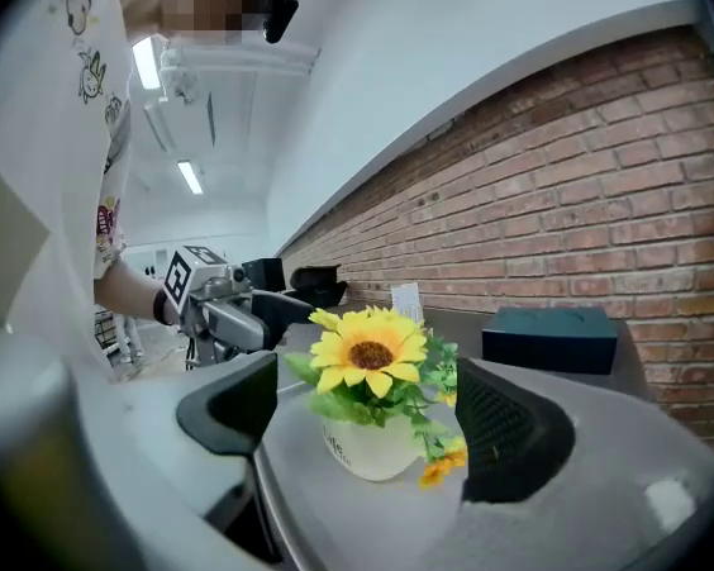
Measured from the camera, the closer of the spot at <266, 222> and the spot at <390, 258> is the spot at <390, 258>.
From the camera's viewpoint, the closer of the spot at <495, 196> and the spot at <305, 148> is the spot at <495, 196>.
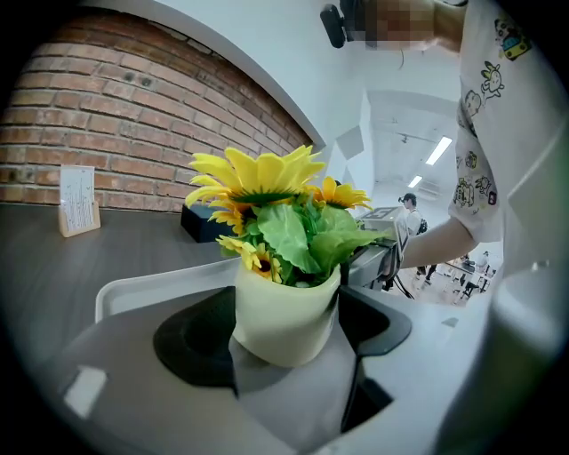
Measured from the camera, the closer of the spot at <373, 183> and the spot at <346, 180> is the spot at <346, 180>.
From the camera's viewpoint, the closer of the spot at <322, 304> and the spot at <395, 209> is the spot at <322, 304>.
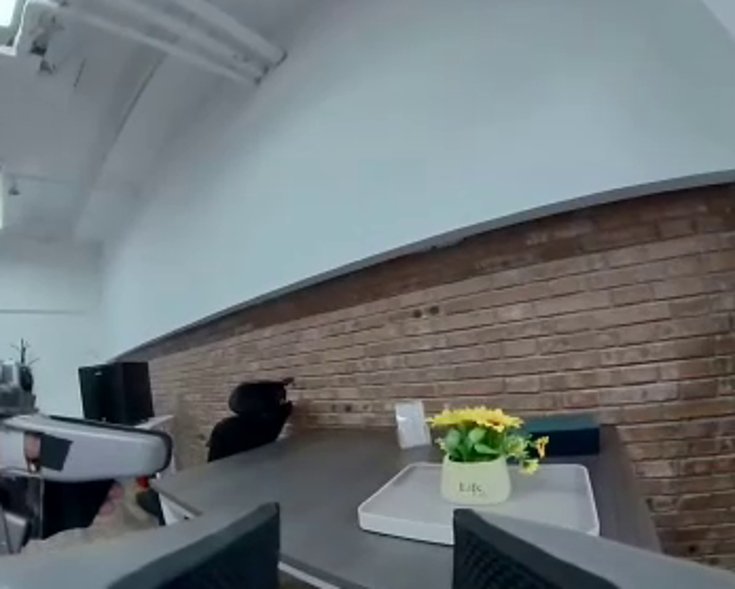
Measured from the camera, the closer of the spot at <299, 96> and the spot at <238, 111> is the spot at <299, 96>.
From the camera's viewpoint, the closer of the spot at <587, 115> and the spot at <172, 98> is the spot at <587, 115>.
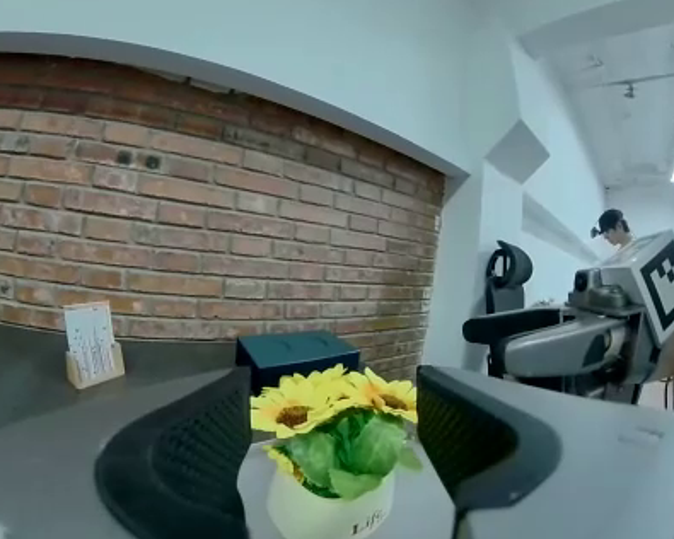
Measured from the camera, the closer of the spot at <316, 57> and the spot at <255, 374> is the spot at <255, 374>.
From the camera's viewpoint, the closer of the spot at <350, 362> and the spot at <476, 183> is the spot at <350, 362>.
